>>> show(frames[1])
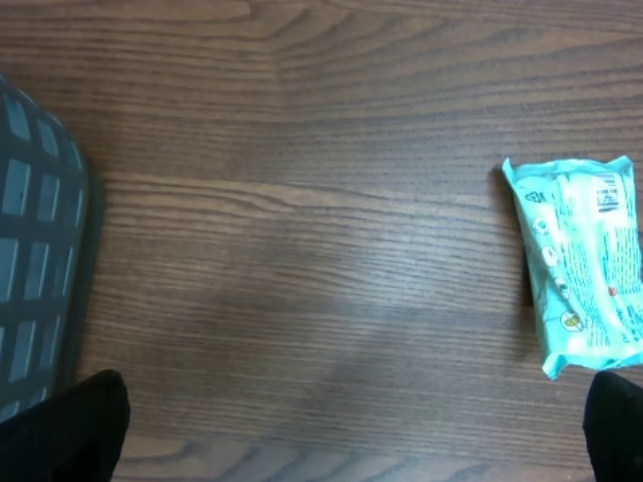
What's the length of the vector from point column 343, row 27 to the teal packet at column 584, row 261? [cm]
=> 21.3 cm
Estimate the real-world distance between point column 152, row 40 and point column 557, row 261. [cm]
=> 29.3 cm
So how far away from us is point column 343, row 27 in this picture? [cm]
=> 29.2 cm
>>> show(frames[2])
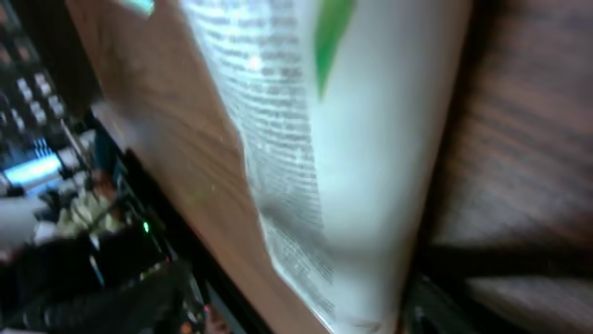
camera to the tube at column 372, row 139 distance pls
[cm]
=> 5.8 cm
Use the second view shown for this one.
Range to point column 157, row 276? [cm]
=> 7.8 cm
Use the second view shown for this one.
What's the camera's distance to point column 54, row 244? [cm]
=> 30.3 cm
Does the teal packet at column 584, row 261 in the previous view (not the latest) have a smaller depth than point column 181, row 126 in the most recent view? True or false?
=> false
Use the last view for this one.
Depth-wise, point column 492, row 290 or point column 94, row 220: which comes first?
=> point column 492, row 290
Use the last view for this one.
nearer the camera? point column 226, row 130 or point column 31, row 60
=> point column 226, row 130
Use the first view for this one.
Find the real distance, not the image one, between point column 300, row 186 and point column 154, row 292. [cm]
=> 11.4 cm
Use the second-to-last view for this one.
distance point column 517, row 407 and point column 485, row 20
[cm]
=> 25.4 cm
